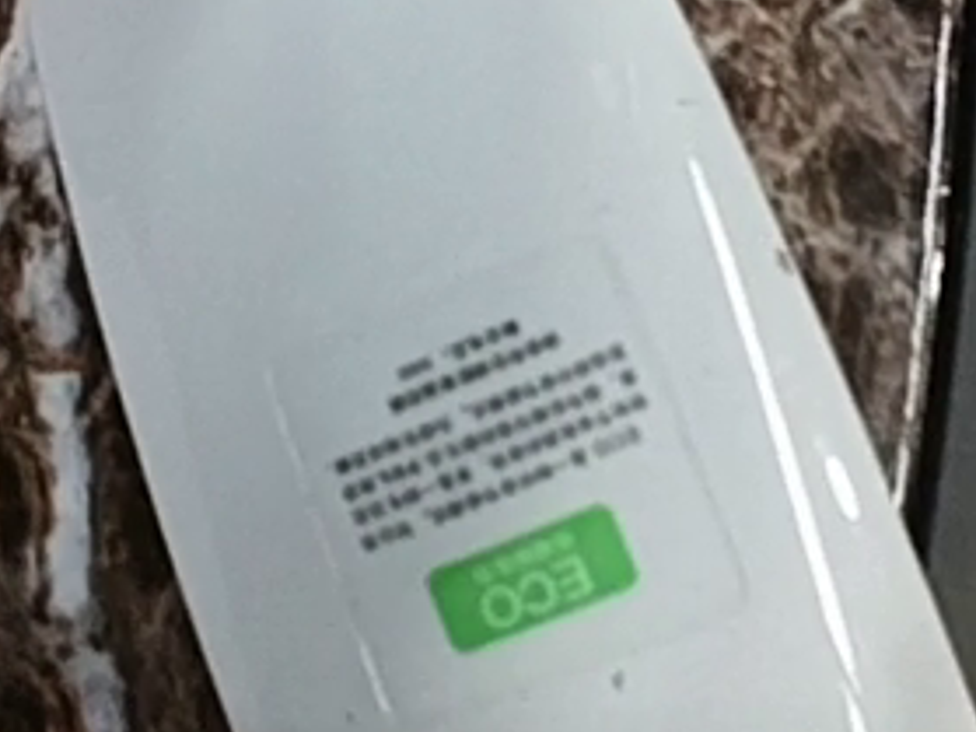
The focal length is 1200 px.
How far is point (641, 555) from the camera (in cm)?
8.7
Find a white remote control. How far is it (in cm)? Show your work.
Position in the image: (491, 499)
Opposite edges: (138, 450), (771, 214)
Span in pixels = sqrt((771 - 138)^2 + (450 - 214)^2) = 676 px
True span ≈ 5.4 cm
Depth = focal length * true span / span in pixels = 1200 * 5.4 / 676 = 9.6 cm
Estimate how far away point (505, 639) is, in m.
0.09
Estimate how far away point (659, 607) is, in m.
0.09
